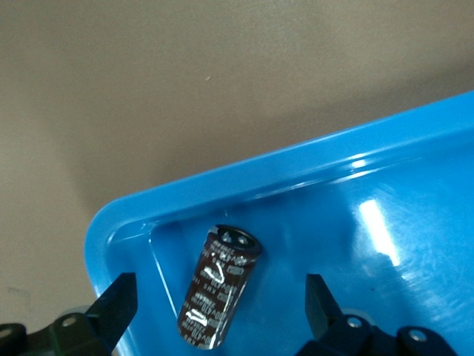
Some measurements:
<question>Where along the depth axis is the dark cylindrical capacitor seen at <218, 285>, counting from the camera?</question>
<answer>approximately 142 mm</answer>
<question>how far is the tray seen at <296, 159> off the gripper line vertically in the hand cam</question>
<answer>up 75 mm</answer>
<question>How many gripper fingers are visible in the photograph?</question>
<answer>Two gripper fingers are visible.</answer>
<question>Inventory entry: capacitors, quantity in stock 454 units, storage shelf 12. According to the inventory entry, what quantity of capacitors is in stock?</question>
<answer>454 units</answer>
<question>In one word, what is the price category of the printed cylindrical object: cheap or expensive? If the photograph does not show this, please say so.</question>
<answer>Indeterminable</answer>
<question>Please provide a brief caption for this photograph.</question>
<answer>A dark cylindrical component with pale printed markings lies in a glossy blue tray between two black gripper fingers.</answer>
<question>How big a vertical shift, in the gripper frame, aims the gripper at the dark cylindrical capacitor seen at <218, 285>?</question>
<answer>up 12 mm</answer>
